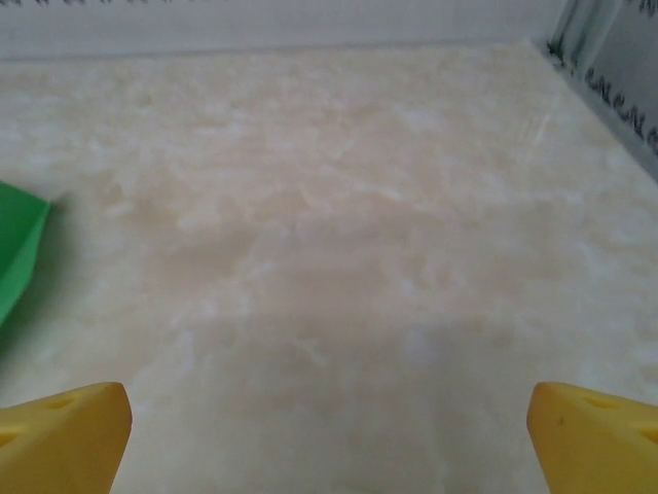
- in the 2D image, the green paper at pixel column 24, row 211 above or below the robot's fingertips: Above
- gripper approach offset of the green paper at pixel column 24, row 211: 16 centimetres
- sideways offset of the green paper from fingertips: Left: 18 centimetres
